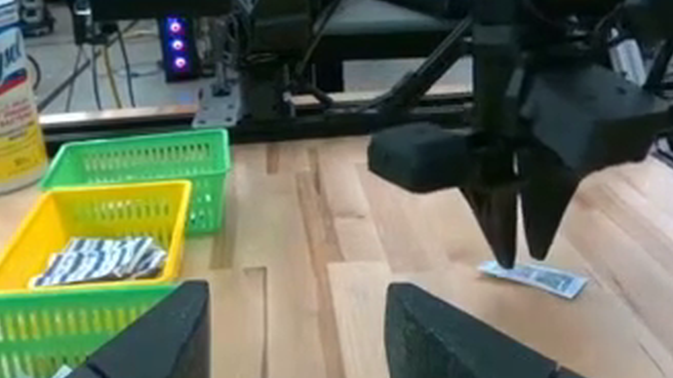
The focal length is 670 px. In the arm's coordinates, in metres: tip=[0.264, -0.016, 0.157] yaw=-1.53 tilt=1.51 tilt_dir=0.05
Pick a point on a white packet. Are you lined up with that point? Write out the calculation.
White packet: at (550, 280)
Going straight down, the gripper lands: below the image
Offset right in the image ~ 0.197 m
Offset up in the image ~ 0.325 m
Image right, in the arm's axes = (cos(yaw), sin(yaw)) = (cos(-1.53), sin(-1.53)) = (0.041, -0.999)
Image up, in the arm's axes = (-sin(yaw), cos(yaw)) = (0.999, 0.041)
Move = offset right * image right + offset up * image up = 0.197 * (0.041, -0.999) + 0.325 * (0.999, 0.041) = (0.333, -0.183) m
New position = tip + move = (0.264, -0.016) + (0.333, -0.183) = (0.597, -0.199) m
Distance to move = sqrt(0.333**2 + (-0.183)**2) = 0.380 m
Lined up (within 0.02 m)? 0.380 >= 0.02, so no
